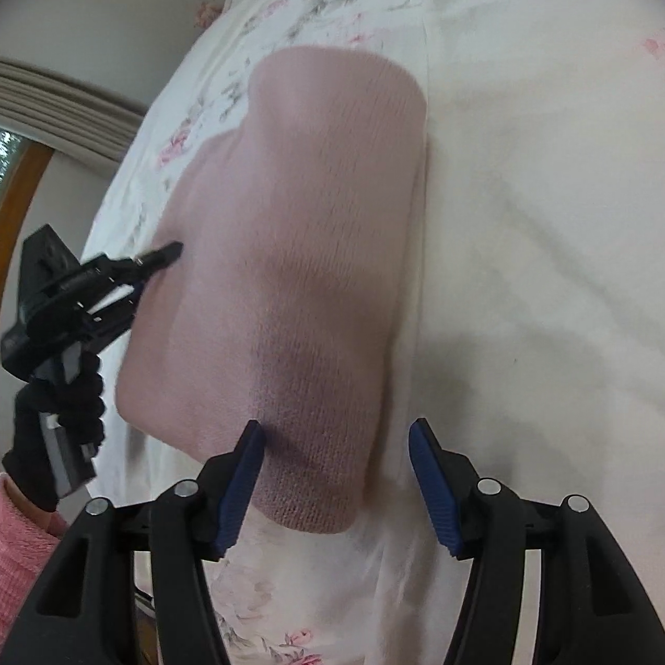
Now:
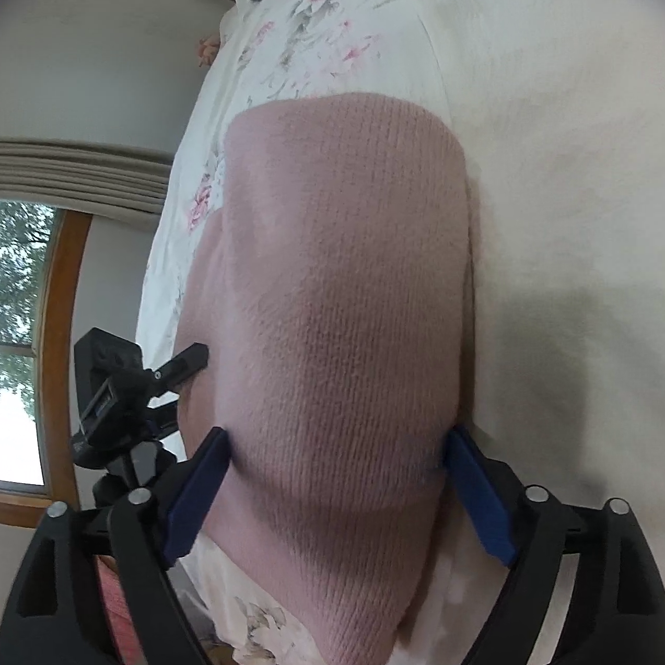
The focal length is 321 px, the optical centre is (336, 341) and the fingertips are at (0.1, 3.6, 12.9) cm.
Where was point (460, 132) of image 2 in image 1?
[431, 105]
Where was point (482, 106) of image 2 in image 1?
[453, 92]
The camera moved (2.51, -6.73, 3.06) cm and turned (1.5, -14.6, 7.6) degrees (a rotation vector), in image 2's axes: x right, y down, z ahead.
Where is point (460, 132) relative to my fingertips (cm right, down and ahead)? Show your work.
Same point in image 1: (431, 105)
Lens distortion: too large to triangulate
Depth ≈ 12.2 cm
Right of the camera ≈ 6.0 cm
Down from the camera ≈ -10.1 cm
Offset = (right, down, depth) − fingertips = (6.0, -10.1, 12.2) − (0.1, 3.6, 12.9) = (5.9, -13.7, -0.7) cm
Between the fingers? no
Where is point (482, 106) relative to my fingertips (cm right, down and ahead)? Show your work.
Same point in image 1: (453, 92)
Lens distortion: too large to triangulate
Depth ≈ 11.1 cm
Right of the camera ≈ 7.1 cm
Down from the camera ≈ -11.4 cm
Offset = (right, down, depth) − fingertips = (7.1, -11.4, 11.1) − (0.1, 3.6, 12.9) = (7.0, -15.0, -1.8) cm
Between the fingers? no
